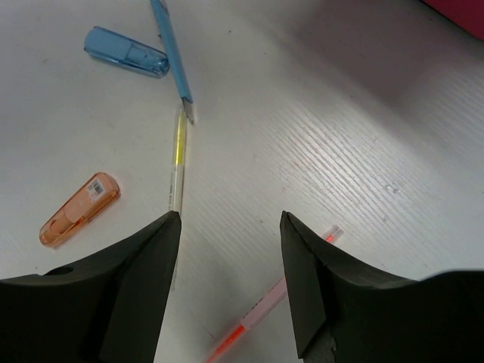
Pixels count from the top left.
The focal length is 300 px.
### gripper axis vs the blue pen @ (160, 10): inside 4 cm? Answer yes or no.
No.

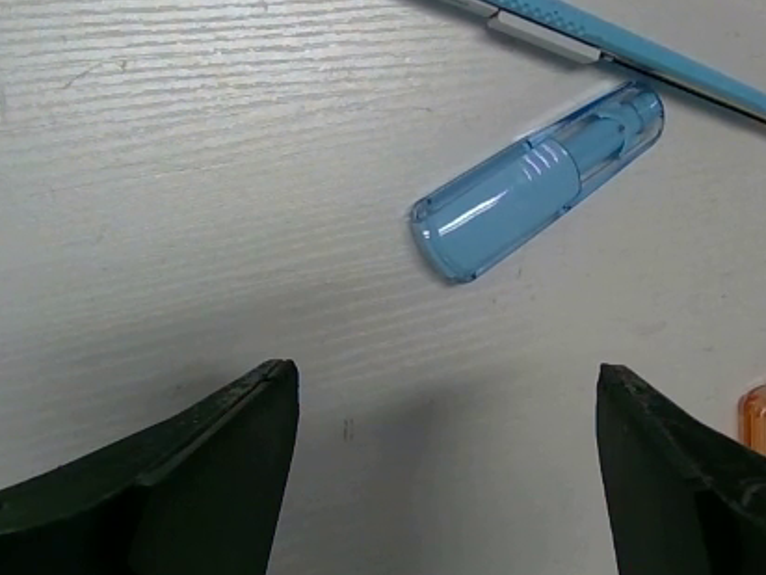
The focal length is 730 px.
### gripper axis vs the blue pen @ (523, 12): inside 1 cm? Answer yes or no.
No.

